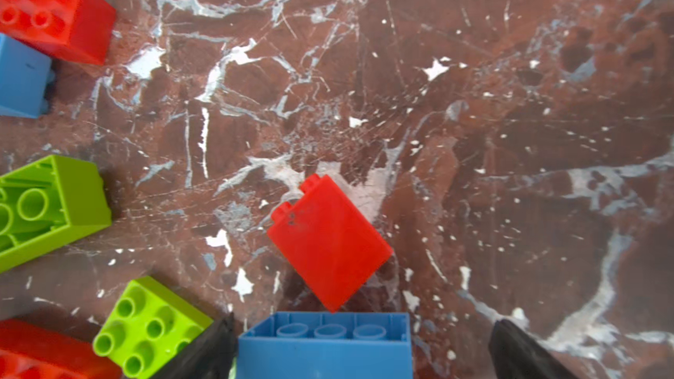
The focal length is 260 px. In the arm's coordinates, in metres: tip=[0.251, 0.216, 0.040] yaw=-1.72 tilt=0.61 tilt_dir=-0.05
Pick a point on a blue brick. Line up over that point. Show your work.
Blue brick: pixel (325, 358)
Spot straight below the gripper: (356, 331)
Error right in the picture ≈ -0.009 m
Error up in the picture ≈ -0.004 m
Picture right, in the arm's axes = (cos(yaw), sin(yaw)) = (cos(-1.72), sin(-1.72)) = (-0.149, -0.989)
Picture up, in the arm's axes = (-sin(yaw), cos(yaw)) = (0.989, -0.149)
Move = error right × picture right + error up × picture up = -0.009 × (-0.149, -0.989) + (-0.004) × (0.989, -0.149) = (-0.003, 0.009) m
Goal = tip + move = (0.251, 0.216) + (-0.003, 0.009) = (0.248, 0.225) m
Distance to move = √((-0.003)² + 0.009²) = 0.009 m
Lined up before the move (within 0.02 m)? 0.009 < 0.02, so yes
